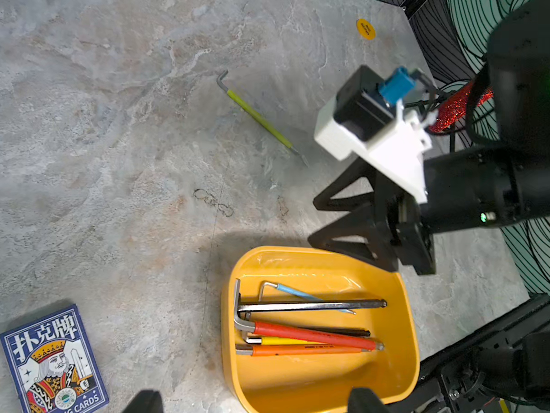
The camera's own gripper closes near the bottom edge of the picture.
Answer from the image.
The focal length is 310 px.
Relative to the gripper's current aim, how far over and up or down is the green-sleeved hex key at x=258, y=117 (mm)? Answer in a sentence. -> Shift 6 mm to the right and 20 mm up.
Do you know how far the fingertips are from the storage box at x=319, y=392 (mm)? Tell me briefly. -> 301 mm, roughly.
Would the green-sleeved hex key at x=258, y=117 remain out ahead of the end effector after it moves 1000 mm forward? True or false? -> False.
